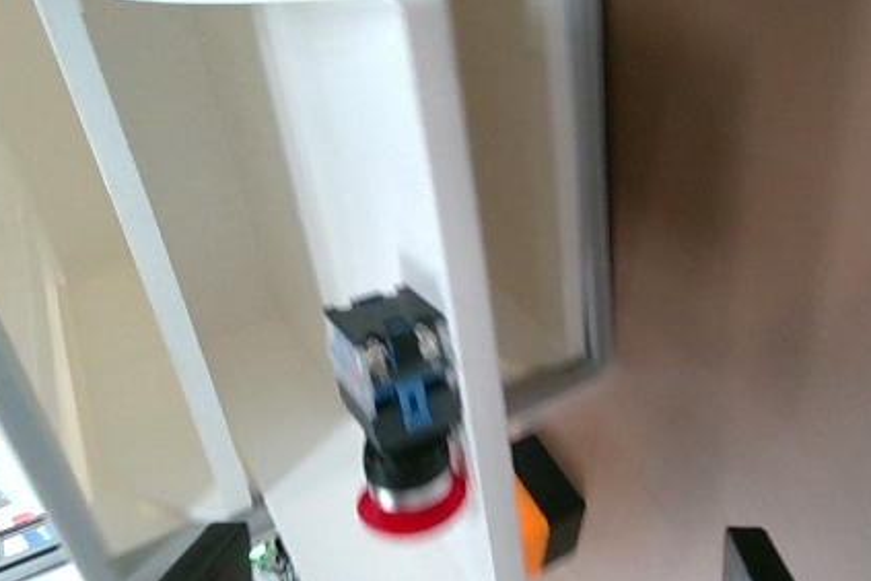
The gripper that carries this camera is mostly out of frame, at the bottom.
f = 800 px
Operator question: how far should I jog the arm left/right and up/down to center on the drawer located at 458,281, in meters? Roughly is fine. Answer: The offset is 0.01 m to the left and 0.05 m up.
How far is the drawer located at 458,281 in front of your fingers, counting only the gripper's forward direction, in meters? Roughly is fine. Answer: 0.05 m or so.
Which horizontal and vertical shift centers the end effector on the button located at 396,408, in meters? Roughly is fine. Answer: About 0.04 m to the left and 0.01 m up.
